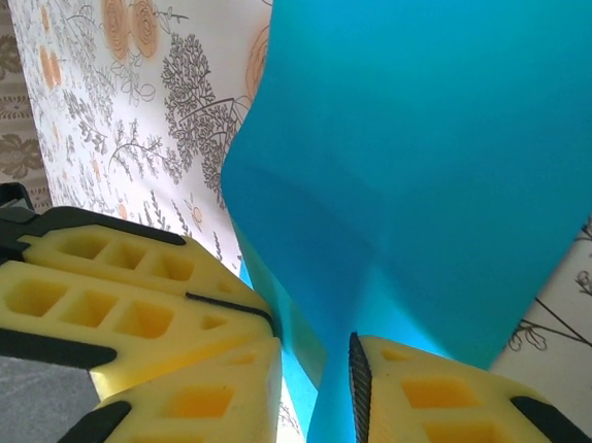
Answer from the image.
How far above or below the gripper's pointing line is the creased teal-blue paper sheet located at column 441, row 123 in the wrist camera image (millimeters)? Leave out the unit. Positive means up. 51
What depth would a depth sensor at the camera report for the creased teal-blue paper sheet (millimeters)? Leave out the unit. 83
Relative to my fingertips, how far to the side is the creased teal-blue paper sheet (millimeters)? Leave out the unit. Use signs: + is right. 25
